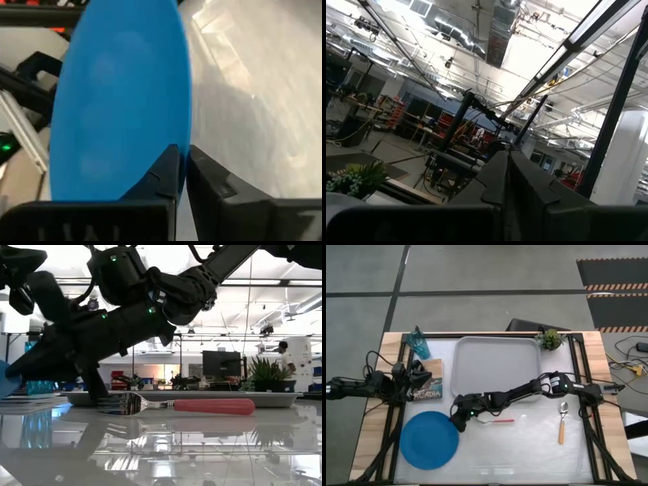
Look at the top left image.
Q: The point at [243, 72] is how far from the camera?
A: Roughly 15.3 cm from the viewpoint.
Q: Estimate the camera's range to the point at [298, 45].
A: Its depth is about 13.3 cm.
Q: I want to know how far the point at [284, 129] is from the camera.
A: I'd estimate 11.7 cm.
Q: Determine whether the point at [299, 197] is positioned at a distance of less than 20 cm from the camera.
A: yes
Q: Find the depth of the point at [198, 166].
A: 7.9 cm or so.
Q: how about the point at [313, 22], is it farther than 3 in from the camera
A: yes
